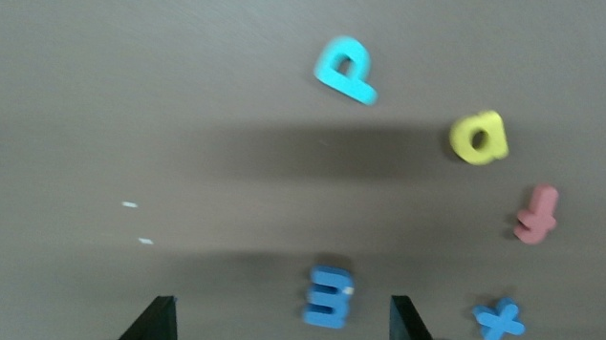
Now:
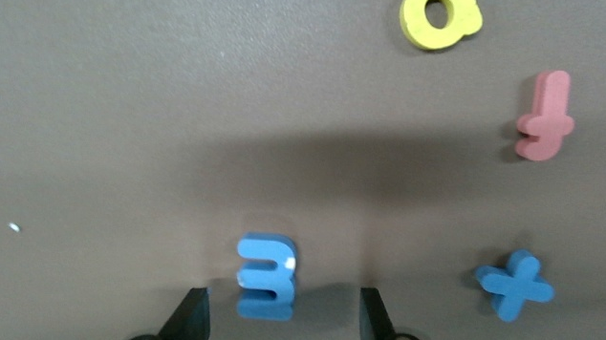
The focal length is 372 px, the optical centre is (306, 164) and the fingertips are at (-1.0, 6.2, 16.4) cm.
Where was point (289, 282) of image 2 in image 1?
[345, 304]
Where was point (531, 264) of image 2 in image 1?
[512, 308]
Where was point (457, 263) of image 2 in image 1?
[461, 301]
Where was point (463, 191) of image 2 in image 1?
[473, 254]
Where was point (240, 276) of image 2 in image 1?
[311, 296]
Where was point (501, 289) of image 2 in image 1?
[489, 323]
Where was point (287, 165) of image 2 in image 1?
[355, 225]
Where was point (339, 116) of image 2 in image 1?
[397, 195]
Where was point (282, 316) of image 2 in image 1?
[335, 325]
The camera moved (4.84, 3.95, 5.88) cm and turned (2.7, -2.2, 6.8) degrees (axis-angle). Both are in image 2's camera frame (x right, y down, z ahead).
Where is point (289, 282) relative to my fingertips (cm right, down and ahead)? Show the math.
Same point in image 1: (345, 304)
Lens distortion: small
With the camera's turn undone = (345, 304) rotated by (-2.7, 2.2, -6.8) degrees = (378, 319)
Parallax in x = 378 - 289 = 89 px
Pixels from centre = 378 - 306 = 72 px
Depth = (focal length * move right - pixels from centre * move ahead) / parallax = (372 * 4.84 - 72 * 5.88) / 89 = (1800.48 - 423.36) / 89 = 1377.12 / 89 = 15.5 cm
Right of the camera = (x - centre x) * depth / focal length = (289 - 306) * 15.5 / 372 = -0.7 cm
Down from the camera = (y - centre y) * depth / focal length = (282 - 164) * 15.5 / 372 = 4.9 cm
From the fingertips = (right, down, depth) - fingertips = (-0.7, 4.9, 15.5) - (-1.0, 6.2, 16.4) = (0.3, -1.3, -0.9) cm
Between the fingers? maybe
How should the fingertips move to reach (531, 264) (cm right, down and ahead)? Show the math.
Same point in image 1: (512, 308)
Lens distortion: small
With the camera's turn undone = (512, 308) rotated by (-2.7, 2.2, -6.8) degrees = (553, 305)
Parallax in y = 305 - 264 = 41 px
Pixels from centre = 305 - 164 = 141 px
Depth = (focal length * move down - pixels from centre * move ahead) / parallax = (372 * 3.95 - 141 * 5.88) / 41 = (1469.4 - 829.08) / 41 = 640.32 / 41 = 15.6 cm
Right of the camera ≈ 9.6 cm
Down from the camera ≈ 4.2 cm
From the fingertips = (right, down, depth) - fingertips = (9.6, 4.2, 15.6) - (-1.0, 6.2, 16.4) = (10.6, -2.0, -0.8) cm
Between the fingers? no
